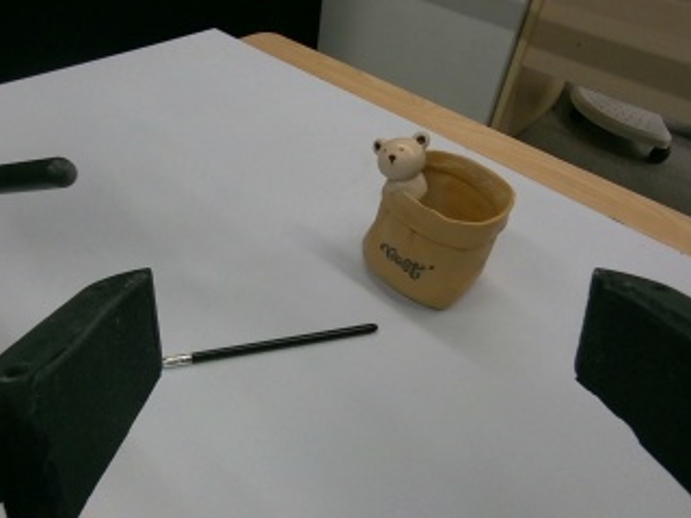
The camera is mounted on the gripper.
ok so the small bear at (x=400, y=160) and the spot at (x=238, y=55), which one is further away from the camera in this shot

It would be the spot at (x=238, y=55).

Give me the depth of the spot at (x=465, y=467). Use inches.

I'd say 9.5 inches.

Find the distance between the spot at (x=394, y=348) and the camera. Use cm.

It's about 29.1 centimetres away.

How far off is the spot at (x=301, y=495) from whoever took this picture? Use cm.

That's 22.3 centimetres.

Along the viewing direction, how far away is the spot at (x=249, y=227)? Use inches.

14.1 inches from the camera.

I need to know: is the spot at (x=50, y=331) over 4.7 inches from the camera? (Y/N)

N

